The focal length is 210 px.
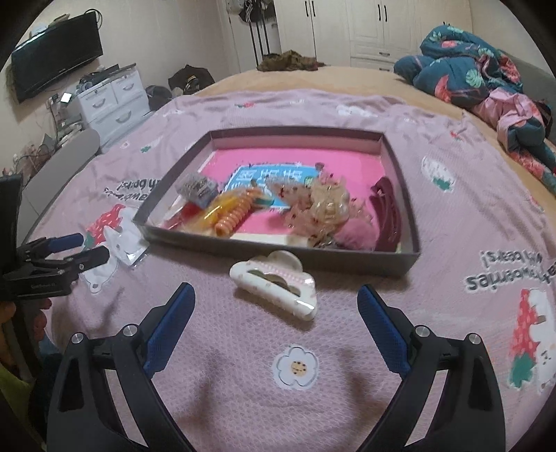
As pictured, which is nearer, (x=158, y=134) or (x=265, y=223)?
(x=265, y=223)

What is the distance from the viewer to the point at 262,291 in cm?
16.0

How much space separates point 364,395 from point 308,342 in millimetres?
62

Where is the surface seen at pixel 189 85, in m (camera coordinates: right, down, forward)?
(-0.861, -1.417, 1.646)

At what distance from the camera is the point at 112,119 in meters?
0.97

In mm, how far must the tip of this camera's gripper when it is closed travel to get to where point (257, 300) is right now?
55

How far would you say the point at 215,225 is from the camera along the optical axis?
0.722ft

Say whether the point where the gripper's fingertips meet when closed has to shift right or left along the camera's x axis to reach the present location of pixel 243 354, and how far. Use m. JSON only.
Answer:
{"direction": "left", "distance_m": 0.026}

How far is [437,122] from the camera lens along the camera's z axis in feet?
1.21

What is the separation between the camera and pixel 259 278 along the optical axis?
164mm

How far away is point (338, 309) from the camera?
162 mm

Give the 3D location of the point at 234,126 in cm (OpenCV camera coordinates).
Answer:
(-8.8, -21.6, 41.0)

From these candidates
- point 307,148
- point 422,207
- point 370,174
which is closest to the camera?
point 422,207

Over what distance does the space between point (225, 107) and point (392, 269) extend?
0.54m

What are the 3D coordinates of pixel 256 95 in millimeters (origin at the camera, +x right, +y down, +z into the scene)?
(-59, -405, 561)

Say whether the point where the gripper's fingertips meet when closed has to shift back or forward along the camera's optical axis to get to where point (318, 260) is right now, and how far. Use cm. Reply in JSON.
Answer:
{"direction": "forward", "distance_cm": 4.2}

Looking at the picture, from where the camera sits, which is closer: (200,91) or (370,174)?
(370,174)

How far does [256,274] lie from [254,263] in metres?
0.01

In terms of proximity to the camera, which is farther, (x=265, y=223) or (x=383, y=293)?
(x=265, y=223)

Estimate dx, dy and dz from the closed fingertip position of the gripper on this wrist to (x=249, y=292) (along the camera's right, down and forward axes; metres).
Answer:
(-0.025, 0.020, 0.051)

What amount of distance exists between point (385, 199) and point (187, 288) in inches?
8.00

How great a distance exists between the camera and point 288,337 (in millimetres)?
151

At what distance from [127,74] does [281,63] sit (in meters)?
1.09

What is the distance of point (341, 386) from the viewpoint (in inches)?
4.58

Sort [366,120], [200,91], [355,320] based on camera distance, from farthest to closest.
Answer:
[200,91] → [366,120] → [355,320]

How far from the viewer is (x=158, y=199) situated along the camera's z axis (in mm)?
256

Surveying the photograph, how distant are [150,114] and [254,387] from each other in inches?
69.19
